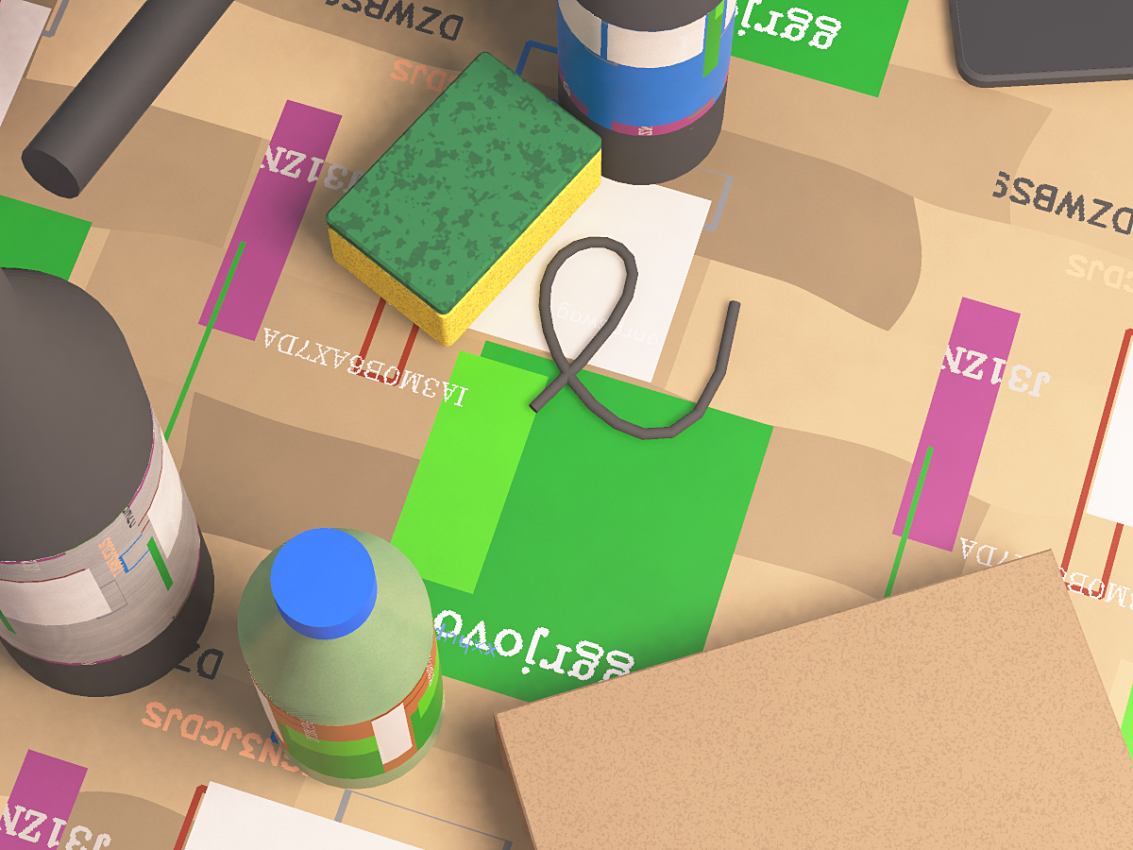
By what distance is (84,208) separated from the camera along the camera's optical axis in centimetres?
101.2

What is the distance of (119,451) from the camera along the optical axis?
30.89 inches

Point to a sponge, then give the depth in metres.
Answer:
[465, 197], 0.973 metres

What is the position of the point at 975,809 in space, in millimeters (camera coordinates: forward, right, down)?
(899, 130, 122)

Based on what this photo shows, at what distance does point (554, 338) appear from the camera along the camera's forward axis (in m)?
0.990

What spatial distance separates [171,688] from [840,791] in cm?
22.7

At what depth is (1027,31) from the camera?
1027 mm

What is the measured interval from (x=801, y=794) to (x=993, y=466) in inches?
5.82

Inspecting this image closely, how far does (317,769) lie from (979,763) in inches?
8.42

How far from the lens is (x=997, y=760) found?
35.62 inches

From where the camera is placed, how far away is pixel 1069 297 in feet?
3.278

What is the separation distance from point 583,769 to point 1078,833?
0.520ft

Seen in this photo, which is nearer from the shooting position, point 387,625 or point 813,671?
point 387,625

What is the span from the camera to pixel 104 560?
0.831 metres

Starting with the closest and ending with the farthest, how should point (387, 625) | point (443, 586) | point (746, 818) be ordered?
point (387, 625), point (746, 818), point (443, 586)

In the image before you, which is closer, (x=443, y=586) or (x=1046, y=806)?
(x=1046, y=806)

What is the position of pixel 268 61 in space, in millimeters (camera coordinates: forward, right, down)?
(1032, -109, -133)

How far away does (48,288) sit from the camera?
770mm
